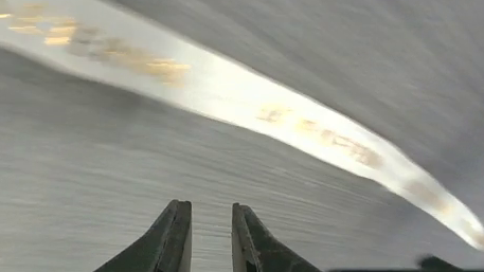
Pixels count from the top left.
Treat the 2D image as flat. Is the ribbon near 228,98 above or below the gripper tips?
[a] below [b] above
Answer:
[b]
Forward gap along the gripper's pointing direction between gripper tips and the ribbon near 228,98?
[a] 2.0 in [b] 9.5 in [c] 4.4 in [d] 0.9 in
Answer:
[a]
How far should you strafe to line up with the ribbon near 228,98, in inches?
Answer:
0.3 in right.
